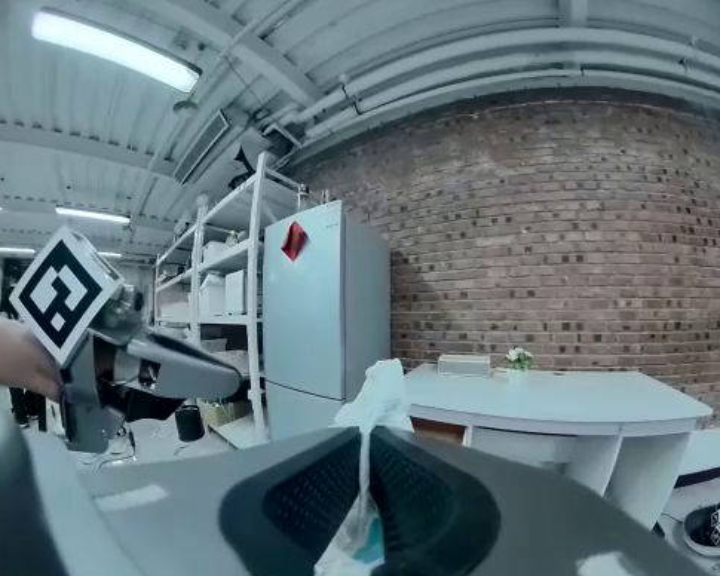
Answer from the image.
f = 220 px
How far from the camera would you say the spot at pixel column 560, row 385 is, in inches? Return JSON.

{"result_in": 26.3}

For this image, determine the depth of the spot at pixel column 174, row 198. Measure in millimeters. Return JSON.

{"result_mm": 2615}

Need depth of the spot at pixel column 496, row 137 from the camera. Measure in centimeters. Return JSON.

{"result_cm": 114.1}

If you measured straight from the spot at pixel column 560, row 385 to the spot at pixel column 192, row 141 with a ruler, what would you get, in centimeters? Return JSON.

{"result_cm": 326.1}

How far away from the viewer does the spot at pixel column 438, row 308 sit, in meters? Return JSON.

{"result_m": 1.244}

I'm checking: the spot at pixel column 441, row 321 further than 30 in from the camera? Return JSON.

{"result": true}

